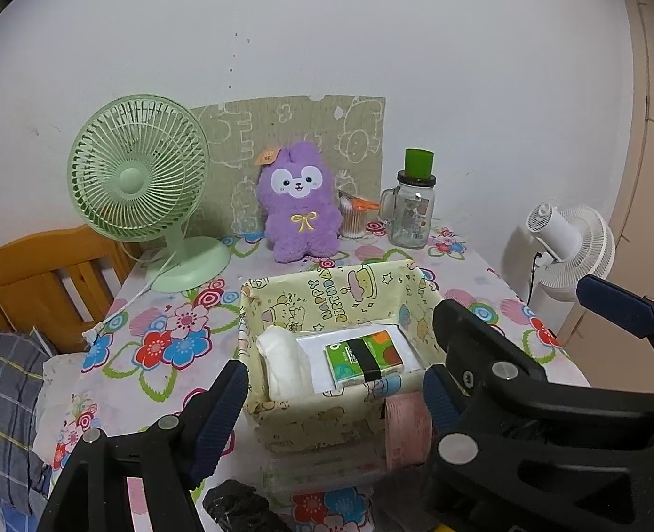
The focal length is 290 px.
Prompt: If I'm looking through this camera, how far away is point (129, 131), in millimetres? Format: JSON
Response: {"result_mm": 272}

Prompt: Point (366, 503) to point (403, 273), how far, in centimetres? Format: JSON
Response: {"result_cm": 24.9}

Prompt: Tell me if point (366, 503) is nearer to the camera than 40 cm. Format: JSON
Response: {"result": true}

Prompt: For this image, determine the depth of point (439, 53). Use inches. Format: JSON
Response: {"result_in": 18.3}

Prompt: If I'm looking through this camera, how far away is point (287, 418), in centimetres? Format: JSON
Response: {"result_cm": 17.7}

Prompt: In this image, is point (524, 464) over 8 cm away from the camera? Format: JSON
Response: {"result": false}

